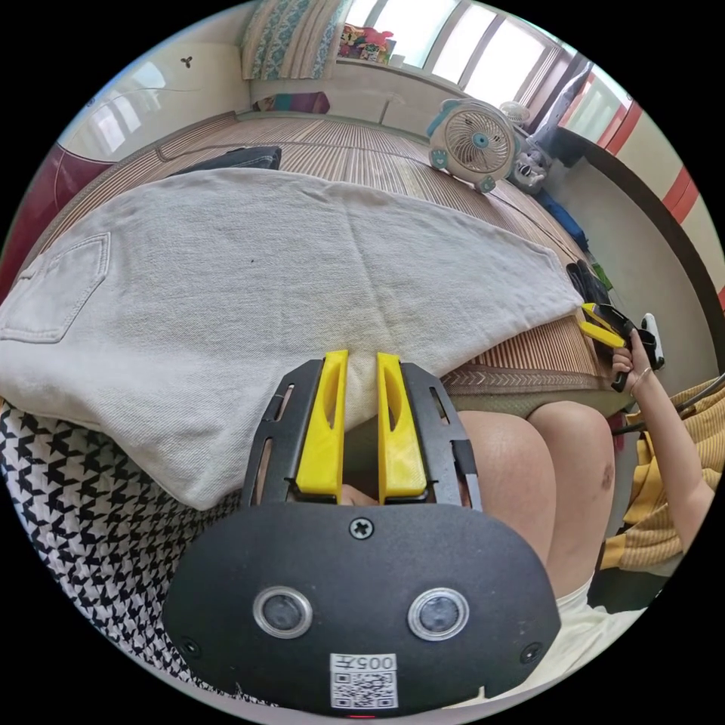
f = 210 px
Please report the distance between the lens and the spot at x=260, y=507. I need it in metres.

0.049

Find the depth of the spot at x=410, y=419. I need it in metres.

0.086

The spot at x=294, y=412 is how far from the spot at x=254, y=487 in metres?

0.034

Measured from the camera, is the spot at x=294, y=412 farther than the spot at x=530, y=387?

No.

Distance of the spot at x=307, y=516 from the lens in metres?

0.048

